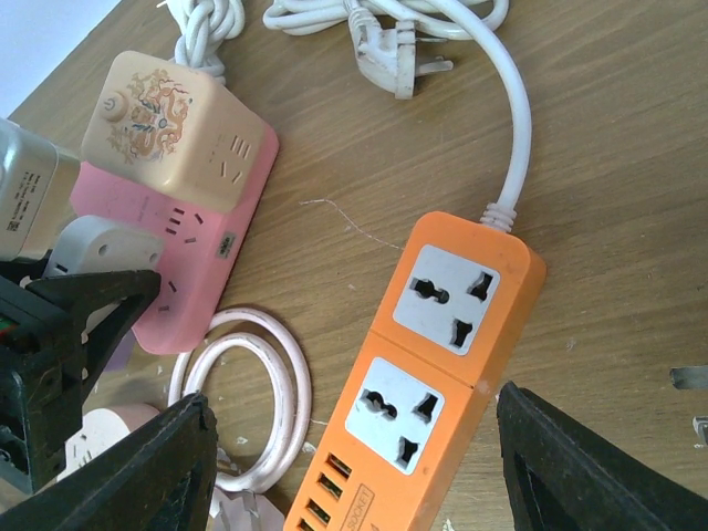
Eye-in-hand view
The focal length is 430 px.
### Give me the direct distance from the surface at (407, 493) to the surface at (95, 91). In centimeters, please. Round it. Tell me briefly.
From the surface at (407, 493) to the surface at (95, 91) it is 47 centimeters.

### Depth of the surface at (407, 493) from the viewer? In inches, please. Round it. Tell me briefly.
The camera is separated from the surface at (407, 493) by 6 inches.

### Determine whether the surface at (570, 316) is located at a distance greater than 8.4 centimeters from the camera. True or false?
True.

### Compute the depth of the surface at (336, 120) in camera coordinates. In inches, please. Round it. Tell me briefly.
Looking through the camera, the surface at (336, 120) is about 10 inches away.

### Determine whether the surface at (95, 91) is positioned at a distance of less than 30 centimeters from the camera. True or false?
False.

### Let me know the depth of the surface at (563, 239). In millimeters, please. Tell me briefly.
The surface at (563, 239) lies at roughly 174 millimeters from the camera.

